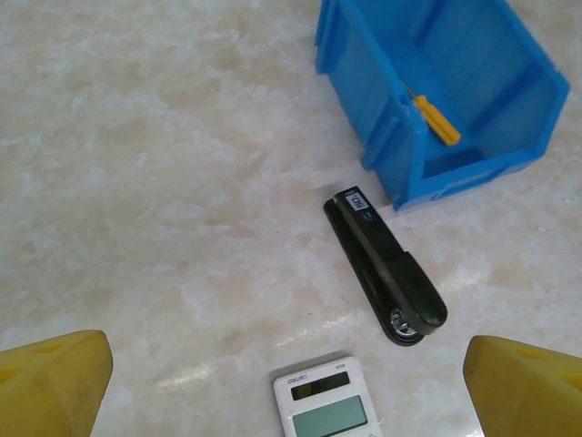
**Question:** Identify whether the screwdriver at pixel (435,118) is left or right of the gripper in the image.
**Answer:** right

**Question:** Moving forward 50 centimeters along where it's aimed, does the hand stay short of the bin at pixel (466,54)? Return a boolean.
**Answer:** false

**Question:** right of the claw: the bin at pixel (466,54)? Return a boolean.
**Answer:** true

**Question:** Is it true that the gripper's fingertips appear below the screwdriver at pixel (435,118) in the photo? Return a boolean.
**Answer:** true

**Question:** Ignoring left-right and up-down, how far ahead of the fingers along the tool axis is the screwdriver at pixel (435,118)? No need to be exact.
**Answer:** 34 centimeters

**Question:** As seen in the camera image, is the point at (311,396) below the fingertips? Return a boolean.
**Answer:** true

